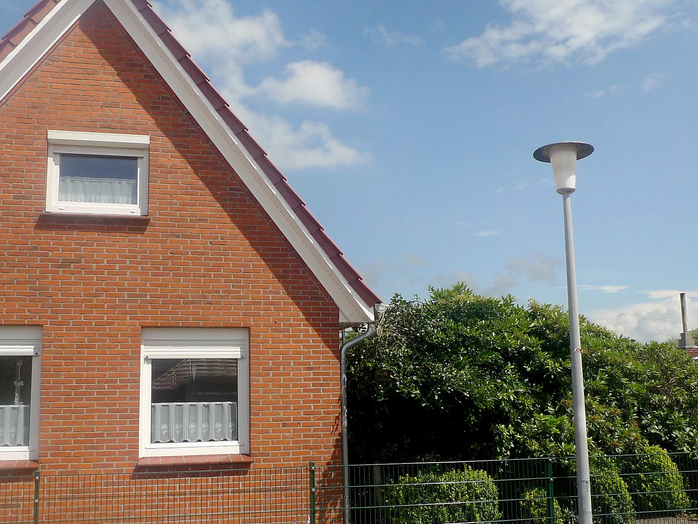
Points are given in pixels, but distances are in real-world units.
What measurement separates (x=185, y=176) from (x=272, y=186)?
1.17 meters

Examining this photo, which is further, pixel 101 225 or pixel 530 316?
pixel 530 316

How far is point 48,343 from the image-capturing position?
7.92 meters

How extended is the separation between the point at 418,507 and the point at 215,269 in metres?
4.02

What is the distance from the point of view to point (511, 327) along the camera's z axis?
1112 centimetres

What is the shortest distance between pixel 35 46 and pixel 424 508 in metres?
7.79

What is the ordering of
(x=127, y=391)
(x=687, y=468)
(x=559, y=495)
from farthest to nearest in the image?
(x=687, y=468)
(x=559, y=495)
(x=127, y=391)

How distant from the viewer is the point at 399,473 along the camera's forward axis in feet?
31.2

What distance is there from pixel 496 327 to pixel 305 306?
12.5 feet

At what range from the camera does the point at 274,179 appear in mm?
8835

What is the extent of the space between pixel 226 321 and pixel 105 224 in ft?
6.54

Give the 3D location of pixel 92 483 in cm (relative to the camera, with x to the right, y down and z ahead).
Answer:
(-310, 268, 772)

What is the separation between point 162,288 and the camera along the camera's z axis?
330 inches

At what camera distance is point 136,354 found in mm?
8166

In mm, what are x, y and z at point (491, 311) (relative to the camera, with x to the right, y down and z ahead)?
(2521, 889, 11765)

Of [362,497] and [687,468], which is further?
[687,468]

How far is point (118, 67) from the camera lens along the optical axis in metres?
8.77

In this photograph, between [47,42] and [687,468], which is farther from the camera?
[687,468]

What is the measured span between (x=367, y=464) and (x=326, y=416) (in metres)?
0.82

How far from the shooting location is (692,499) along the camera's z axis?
34.8 feet

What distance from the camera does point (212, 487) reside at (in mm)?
8047

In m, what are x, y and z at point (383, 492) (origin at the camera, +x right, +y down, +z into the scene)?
(0.45, 3.05, 8.64)

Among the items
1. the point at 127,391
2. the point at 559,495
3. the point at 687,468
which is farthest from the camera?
the point at 687,468
